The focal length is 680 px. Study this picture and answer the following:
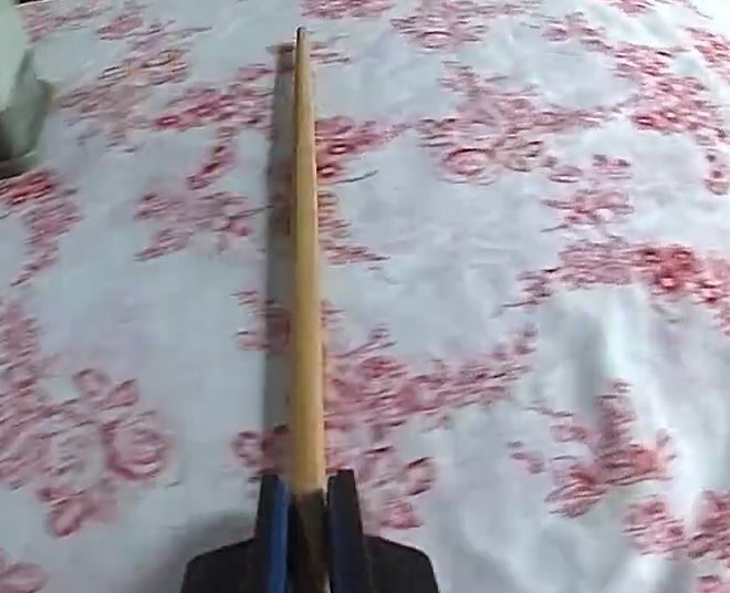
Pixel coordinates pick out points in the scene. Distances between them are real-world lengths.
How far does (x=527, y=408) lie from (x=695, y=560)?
50 millimetres

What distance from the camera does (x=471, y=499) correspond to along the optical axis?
0.130m

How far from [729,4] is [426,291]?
27.2 cm

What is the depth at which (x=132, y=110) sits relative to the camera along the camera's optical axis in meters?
0.224

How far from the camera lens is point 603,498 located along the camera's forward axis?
12.9cm

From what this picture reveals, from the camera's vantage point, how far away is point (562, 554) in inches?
4.79

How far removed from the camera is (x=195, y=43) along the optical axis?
255 millimetres

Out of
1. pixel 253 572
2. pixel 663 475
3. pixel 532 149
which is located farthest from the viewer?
pixel 532 149

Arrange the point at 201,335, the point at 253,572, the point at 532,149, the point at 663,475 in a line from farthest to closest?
1. the point at 532,149
2. the point at 201,335
3. the point at 663,475
4. the point at 253,572

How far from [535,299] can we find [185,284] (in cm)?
8.8

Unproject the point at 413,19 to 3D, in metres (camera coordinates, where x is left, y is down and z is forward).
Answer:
(-0.021, -0.114, 0.265)

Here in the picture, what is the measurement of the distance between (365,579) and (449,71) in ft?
0.636

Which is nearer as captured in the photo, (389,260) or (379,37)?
(389,260)

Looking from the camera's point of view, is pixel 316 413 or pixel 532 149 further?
pixel 532 149

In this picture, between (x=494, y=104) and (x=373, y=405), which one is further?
(x=494, y=104)

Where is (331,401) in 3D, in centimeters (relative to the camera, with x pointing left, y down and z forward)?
(0.7, 2.2, 14.6)

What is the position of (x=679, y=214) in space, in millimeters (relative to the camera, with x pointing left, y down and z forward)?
(-94, -25, 187)

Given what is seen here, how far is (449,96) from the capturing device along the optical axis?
225 mm

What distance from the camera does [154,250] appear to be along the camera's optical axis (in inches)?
6.94

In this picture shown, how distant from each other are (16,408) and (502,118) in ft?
0.556

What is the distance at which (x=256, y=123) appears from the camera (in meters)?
0.215

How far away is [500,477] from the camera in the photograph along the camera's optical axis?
13.3 centimetres

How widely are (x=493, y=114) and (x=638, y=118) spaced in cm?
5.4
